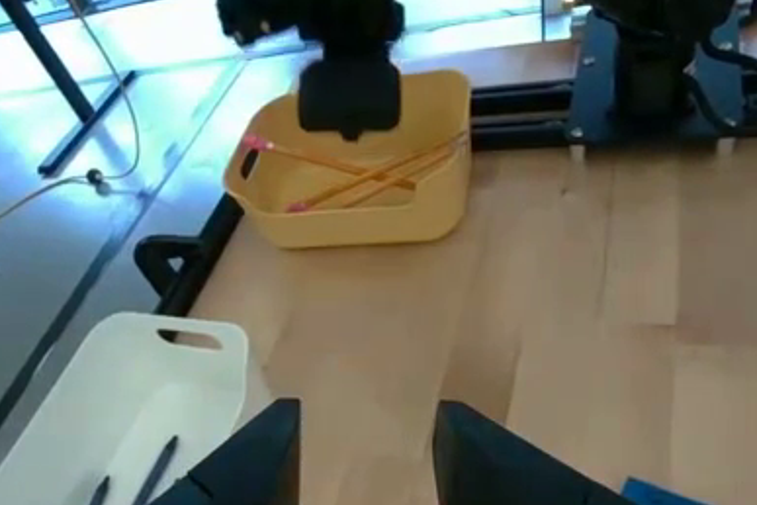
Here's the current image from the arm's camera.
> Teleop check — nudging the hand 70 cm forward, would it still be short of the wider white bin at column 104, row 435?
No
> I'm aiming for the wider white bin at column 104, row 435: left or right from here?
Left
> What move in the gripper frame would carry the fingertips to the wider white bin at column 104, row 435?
17.0 cm left, 19.0 cm down and 32.7 cm forward
